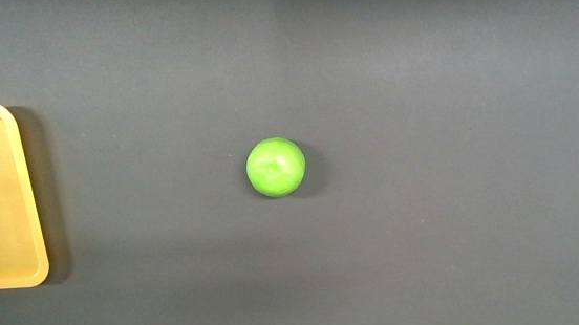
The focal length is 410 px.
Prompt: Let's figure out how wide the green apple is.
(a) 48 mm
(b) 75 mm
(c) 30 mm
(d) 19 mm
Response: b

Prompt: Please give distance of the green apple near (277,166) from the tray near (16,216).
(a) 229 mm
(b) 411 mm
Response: b

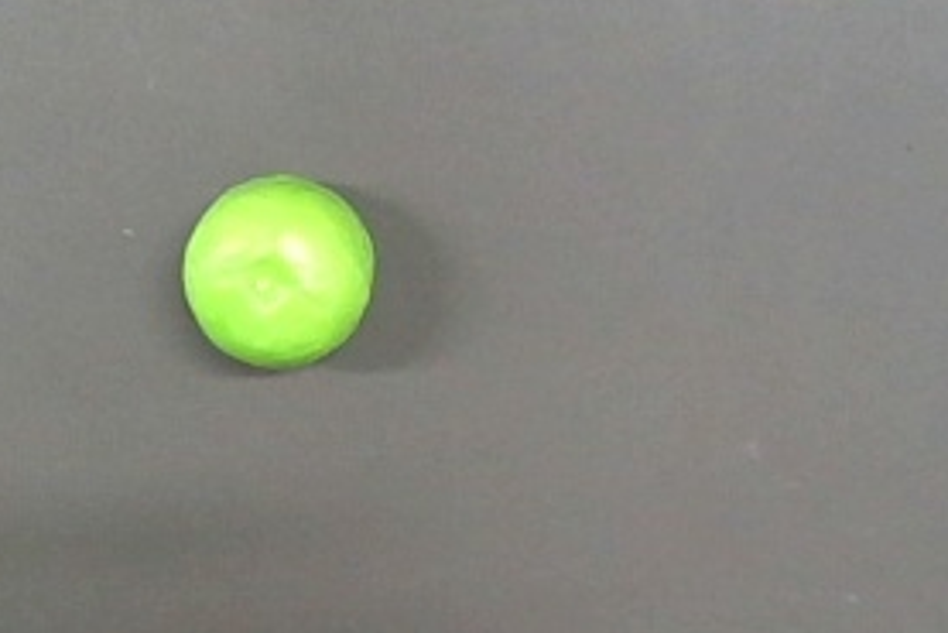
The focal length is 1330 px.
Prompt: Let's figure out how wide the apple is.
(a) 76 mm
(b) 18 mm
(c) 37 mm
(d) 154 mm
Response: a

